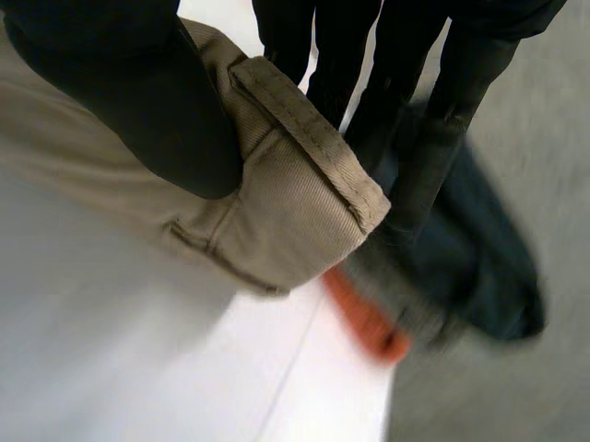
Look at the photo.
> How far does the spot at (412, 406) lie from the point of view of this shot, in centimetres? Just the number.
95.5
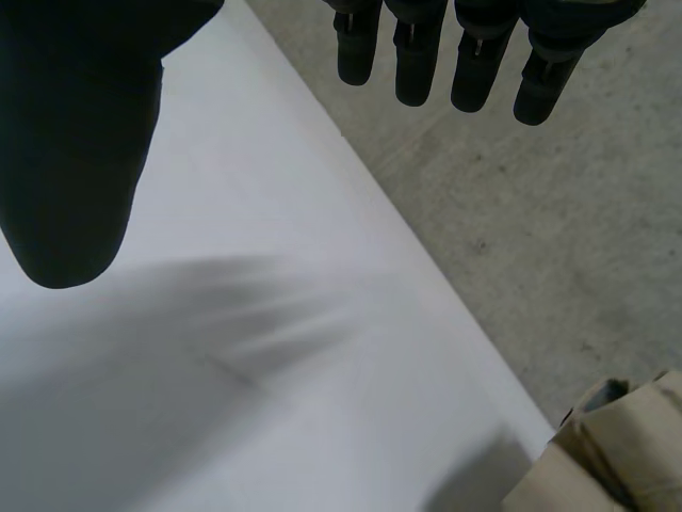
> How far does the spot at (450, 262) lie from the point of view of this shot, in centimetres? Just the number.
67.2
